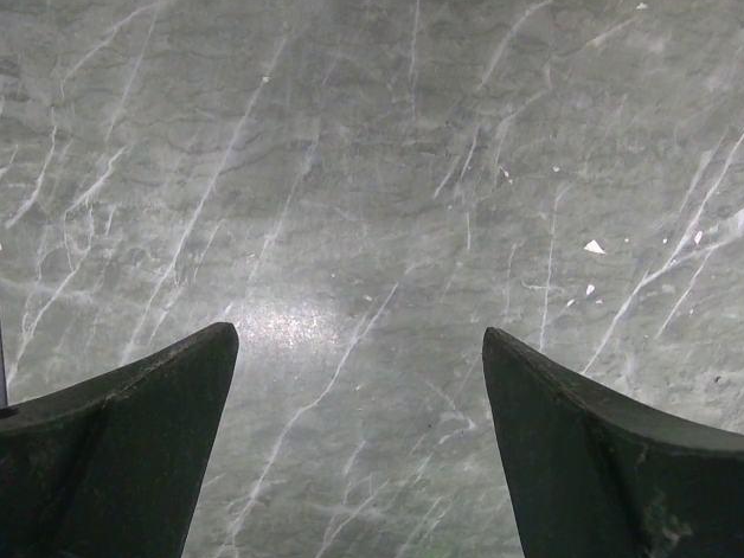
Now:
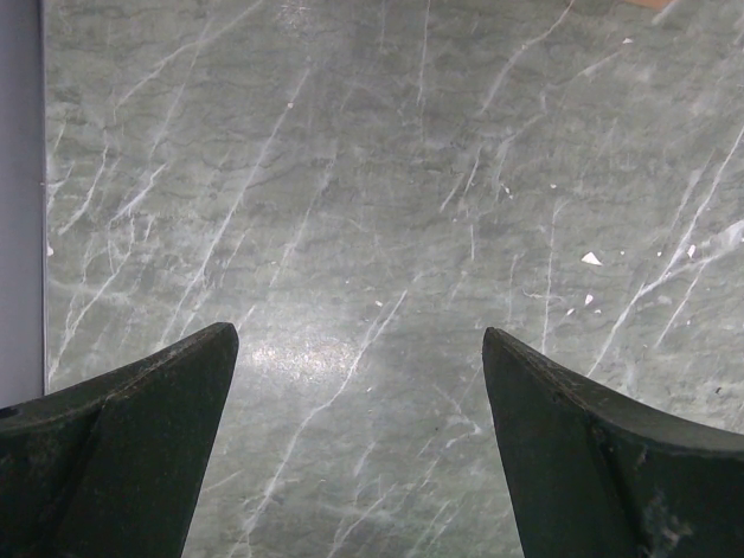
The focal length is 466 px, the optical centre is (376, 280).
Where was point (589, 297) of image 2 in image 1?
[590, 288]
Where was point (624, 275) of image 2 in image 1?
[628, 263]
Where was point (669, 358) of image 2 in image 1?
[670, 348]
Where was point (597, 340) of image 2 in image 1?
[597, 331]
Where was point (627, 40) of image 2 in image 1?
[641, 6]
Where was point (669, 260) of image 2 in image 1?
[675, 247]
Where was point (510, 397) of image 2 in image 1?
on the gripper
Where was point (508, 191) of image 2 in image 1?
[508, 175]
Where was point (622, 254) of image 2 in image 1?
[626, 241]
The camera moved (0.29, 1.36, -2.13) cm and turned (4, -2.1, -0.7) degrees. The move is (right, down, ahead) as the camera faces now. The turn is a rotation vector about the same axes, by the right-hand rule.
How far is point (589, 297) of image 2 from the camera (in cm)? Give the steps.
In image 1: (590, 288)
Lens distortion: small
Corrected for the turn = (590, 288) rotated by (-4, 2.1, 0.7) degrees = (612, 324)
Disparity in y = 324 - 297 = 27 px
Pixels from centre = 324 - 280 = 44 px
Depth = (focal length * move down - pixels from centre * move ahead) / disparity = (466 * 1.36 - 44 * (-2.13)) / 27 = (633.76 - (-93.72)) / 27 = 727.48 / 27 = 26.9 cm
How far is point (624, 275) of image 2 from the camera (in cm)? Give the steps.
In image 1: (628, 263)
Lens distortion: small
Corrected for the turn = (628, 263) rotated by (-4, 2.1, 0.7) degrees = (651, 299)
Disparity in x = 651 - 624 = 27 px
Pixels from centre = 651 - 376 = 275 px
Depth = (focal length * move right - pixels from centre * move ahead) / disparity = (466 * 0.29 - 275 * (-2.13)) / 27 = (135.14 - (-585.75)) / 27 = 720.89 / 27 = 26.7 cm
